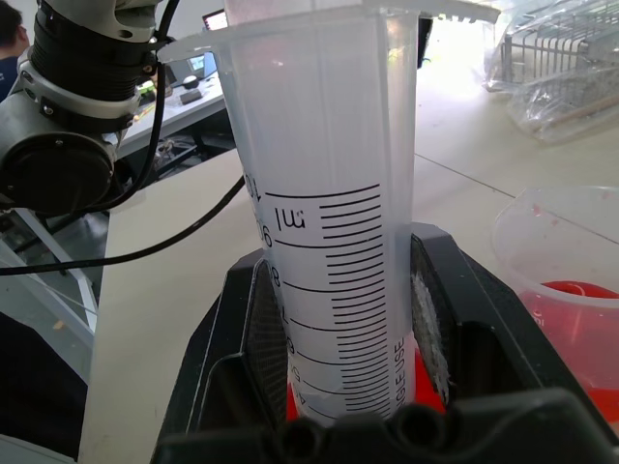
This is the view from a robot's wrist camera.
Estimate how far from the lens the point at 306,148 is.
around 2.6 in

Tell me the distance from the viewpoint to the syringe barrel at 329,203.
around 2.7 in

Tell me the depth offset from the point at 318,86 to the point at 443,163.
around 14.3 in

